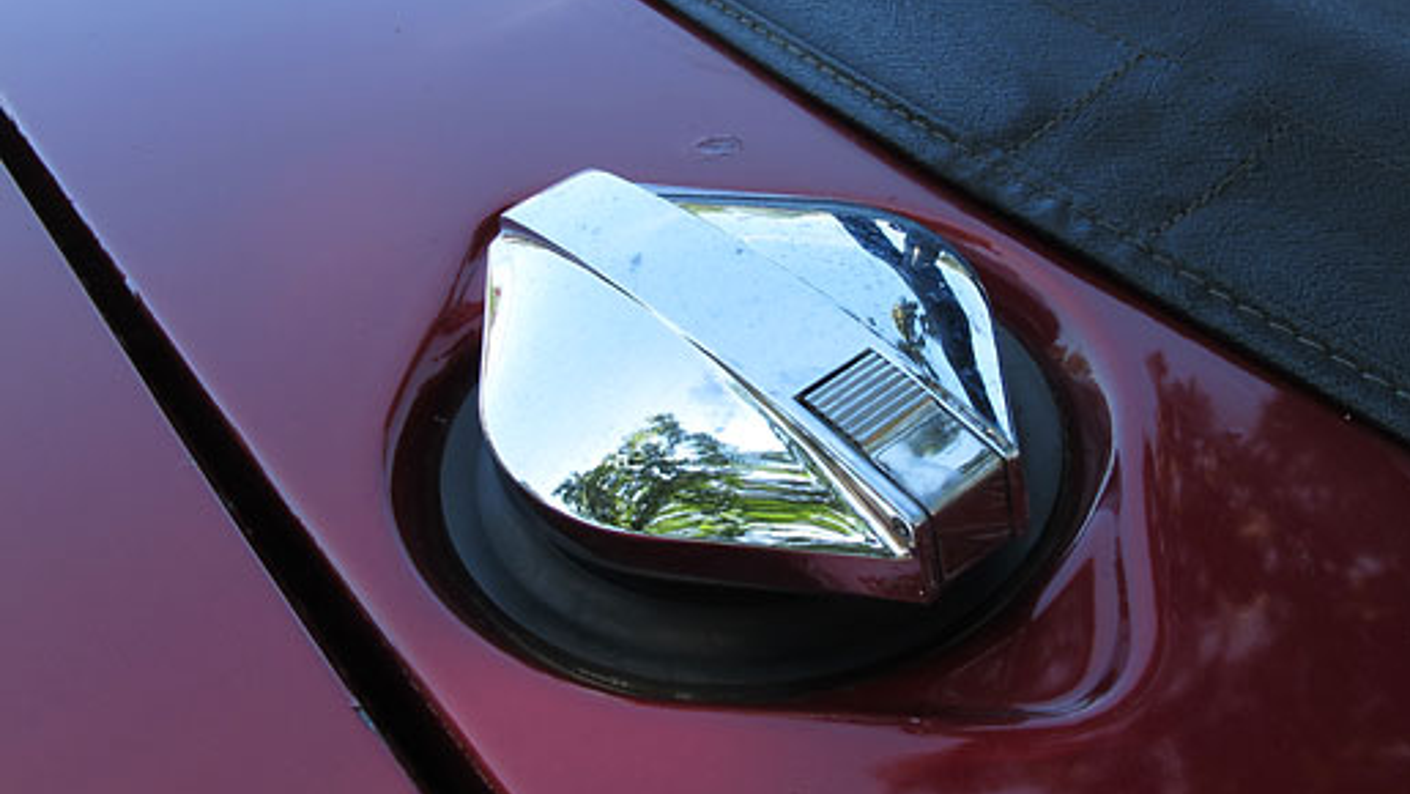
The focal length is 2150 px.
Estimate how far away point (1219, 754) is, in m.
0.30
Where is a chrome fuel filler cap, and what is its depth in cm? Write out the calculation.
Position in the image: (748, 392)
Endpoints: (485, 305), (1022, 480)
Size in pixels = √((1022 - 485)² + (480 - 305)²) = 565 px
Actual size ≈ 8.2 cm
Distance from the camera = focal length × actual size / size in pixels = 2150 × 8.2 / 565 = 31.2 cm
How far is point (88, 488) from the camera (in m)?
0.33
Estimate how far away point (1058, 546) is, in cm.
32.6
